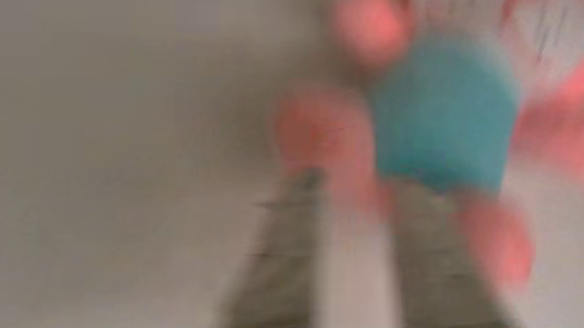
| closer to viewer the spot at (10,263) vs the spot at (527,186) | the spot at (10,263) |
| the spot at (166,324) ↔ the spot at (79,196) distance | 3.6 in |
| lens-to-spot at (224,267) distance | 10.4 in |
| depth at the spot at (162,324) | 9.8 in |
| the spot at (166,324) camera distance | 9.9 in |
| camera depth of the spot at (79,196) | 10.6 in |
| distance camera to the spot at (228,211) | 10.9 in |
